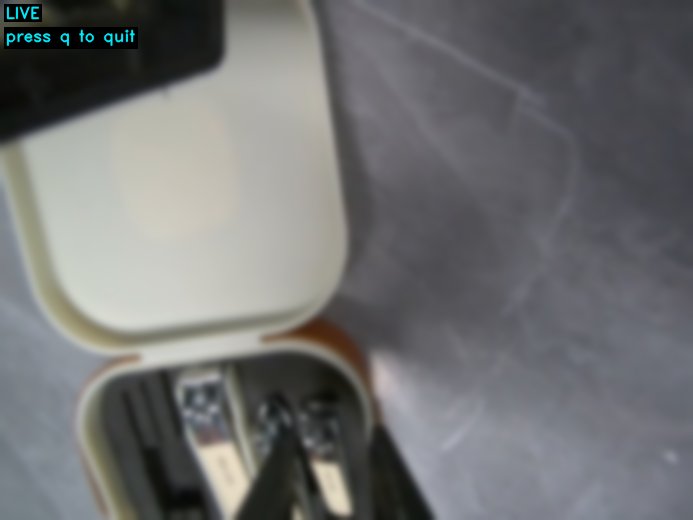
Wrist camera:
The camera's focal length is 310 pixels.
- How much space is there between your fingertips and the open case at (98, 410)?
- About 8.4 cm.
